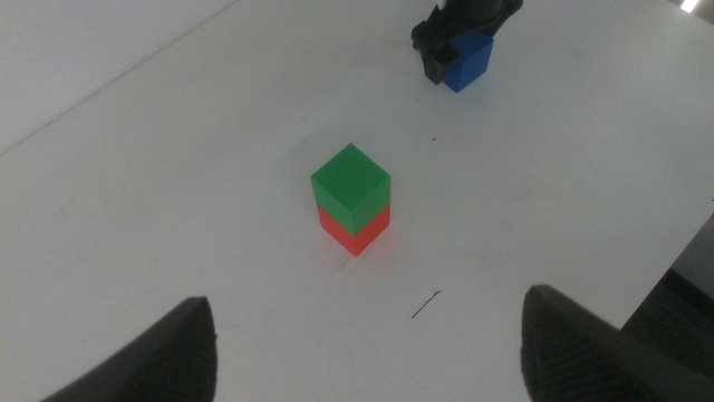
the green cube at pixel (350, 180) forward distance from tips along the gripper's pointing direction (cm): 30.5
